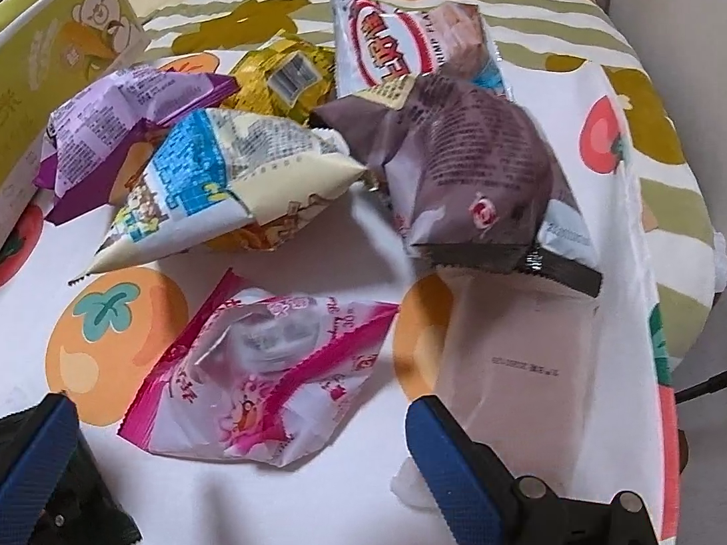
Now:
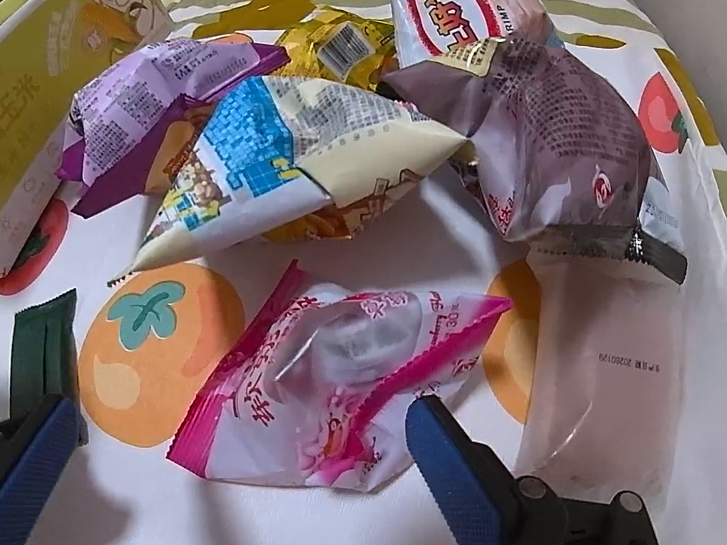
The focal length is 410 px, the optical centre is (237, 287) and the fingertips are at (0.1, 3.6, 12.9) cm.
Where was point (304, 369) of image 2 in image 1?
[223, 359]
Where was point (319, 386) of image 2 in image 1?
[234, 372]
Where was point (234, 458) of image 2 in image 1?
[170, 434]
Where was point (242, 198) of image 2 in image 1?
[177, 217]
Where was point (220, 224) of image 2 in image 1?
[157, 238]
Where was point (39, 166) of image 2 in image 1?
[18, 174]
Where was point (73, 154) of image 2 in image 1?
[49, 166]
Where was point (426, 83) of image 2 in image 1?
[349, 115]
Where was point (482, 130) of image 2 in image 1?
[397, 158]
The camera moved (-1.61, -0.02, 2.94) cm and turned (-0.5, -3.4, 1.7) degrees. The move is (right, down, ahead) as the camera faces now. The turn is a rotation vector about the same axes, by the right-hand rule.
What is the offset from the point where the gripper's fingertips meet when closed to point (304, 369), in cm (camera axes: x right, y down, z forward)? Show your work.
In image 1: (223, 359)
Lens distortion: small
Without the rotation = (223, 359) rotated by (0.5, 3.4, -1.7) degrees = (249, 355)
Parallax in x = 249 - 304 = -55 px
Pixels from centre = 249 - 237 = 12 px
Depth = (focal length * move right - pixels from centre * move ahead) / parallax = (410 * (-1.61) - 12 * 2.94) / (-55) = (-660.1 - 35.28) / (-55) = -695.38 / (-55) = 12.6 cm
Right of the camera = (x - centre x) * depth / focal length = (304 - 237) * 12.6 / 410 = 2.1 cm
Down from the camera = (y - centre y) * depth / focal length = (369 - 287) * 12.6 / 410 = 2.5 cm
From the fingertips = (right, down, depth) - fingertips = (2.1, 2.5, 12.6) - (0.1, 3.6, 12.9) = (2.0, -1.1, -0.3) cm
Would the fingertips close on that exact spot? maybe
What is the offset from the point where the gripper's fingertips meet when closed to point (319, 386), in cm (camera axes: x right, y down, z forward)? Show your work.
In image 1: (234, 372)
Lens distortion: small
Without the rotation = (234, 372) rotated by (0.5, 3.4, -1.7) degrees = (261, 368)
Parallax in x = 261 - 319 = -58 px
Pixels from centre = 261 - 237 = 24 px
Depth = (focal length * move right - pixels from centre * move ahead) / parallax = (410 * (-1.61) - 24 * 2.94) / (-58) = (-660.1 - 70.56) / (-58) = -730.66 / (-58) = 12.6 cm
Right of the camera: about 2.6 cm
Down from the camera: about 3.2 cm
From the fingertips = (right, down, depth) - fingertips = (2.6, 3.2, 12.6) - (0.1, 3.6, 12.9) = (2.5, -0.4, -0.3) cm
Would the fingertips close on that exact spot? maybe
